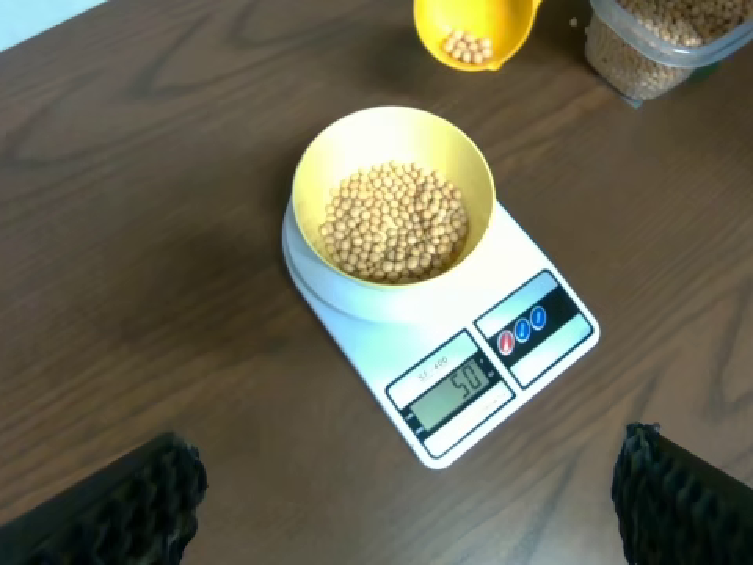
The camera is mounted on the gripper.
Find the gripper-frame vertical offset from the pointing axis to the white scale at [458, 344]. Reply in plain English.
The TCP, moving up or down in the tool frame to center on the white scale at [458, 344], needs to go 0.112 meters down.
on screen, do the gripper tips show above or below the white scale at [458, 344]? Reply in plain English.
The gripper tips appear below the white scale at [458, 344] in the image.
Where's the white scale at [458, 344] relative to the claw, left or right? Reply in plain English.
From the hand's current position, the white scale at [458, 344] is to the right.
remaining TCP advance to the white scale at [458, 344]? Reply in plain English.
Only counting the approach direction, the white scale at [458, 344] is forward of the fingertip plane by 0.214 meters.
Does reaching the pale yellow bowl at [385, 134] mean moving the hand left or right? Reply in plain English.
For alignment with the pale yellow bowl at [385, 134], the direction of travel is left.
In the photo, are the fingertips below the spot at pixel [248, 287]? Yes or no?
Yes.
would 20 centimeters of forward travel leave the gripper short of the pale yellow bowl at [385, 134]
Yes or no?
Yes.
